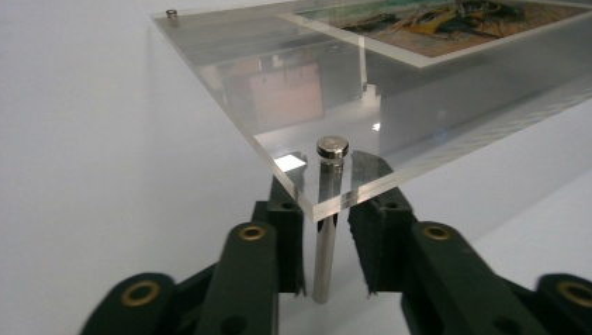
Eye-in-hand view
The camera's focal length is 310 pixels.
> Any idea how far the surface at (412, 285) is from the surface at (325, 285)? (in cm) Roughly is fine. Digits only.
5
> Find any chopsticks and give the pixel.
no chopsticks visible
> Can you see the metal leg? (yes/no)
yes
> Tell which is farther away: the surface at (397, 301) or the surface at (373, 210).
surface at (397, 301)
